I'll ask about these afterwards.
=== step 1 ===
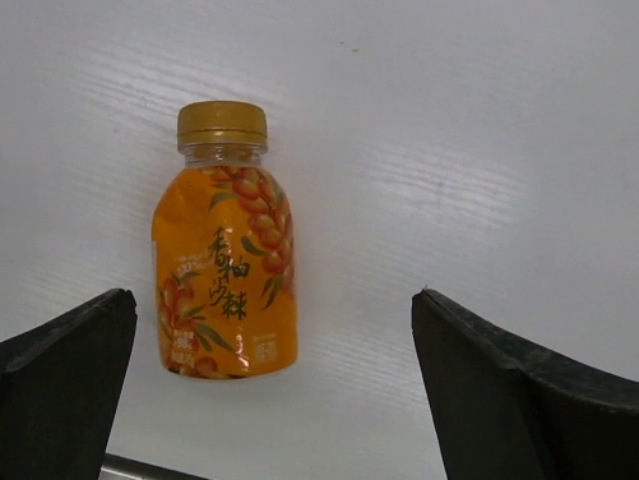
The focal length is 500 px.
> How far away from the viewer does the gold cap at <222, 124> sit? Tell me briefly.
Roughly 20.8 cm.
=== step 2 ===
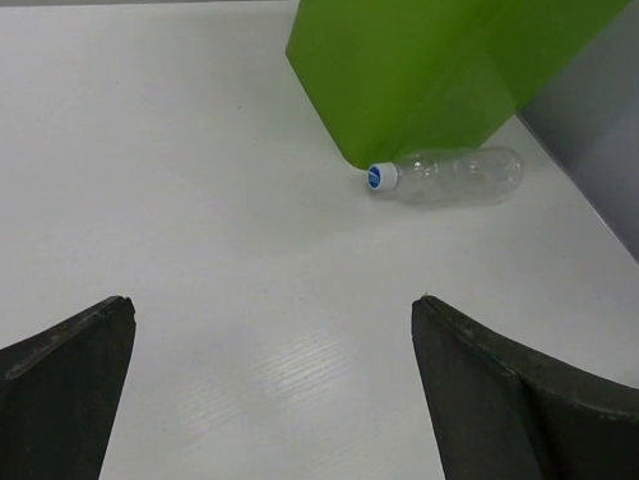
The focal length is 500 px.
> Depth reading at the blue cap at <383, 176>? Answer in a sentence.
The blue cap at <383, 176> sits about 56.1 cm away.
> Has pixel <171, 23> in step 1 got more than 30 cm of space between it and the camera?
no
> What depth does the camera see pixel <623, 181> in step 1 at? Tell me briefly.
About 28.3 cm.
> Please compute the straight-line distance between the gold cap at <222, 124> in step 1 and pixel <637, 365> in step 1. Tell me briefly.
Around 27.0 cm, point to point.
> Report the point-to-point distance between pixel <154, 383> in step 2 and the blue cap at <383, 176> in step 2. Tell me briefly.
Estimated: 32.2 cm.
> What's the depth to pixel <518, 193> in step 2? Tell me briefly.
Estimated at 70.5 cm.
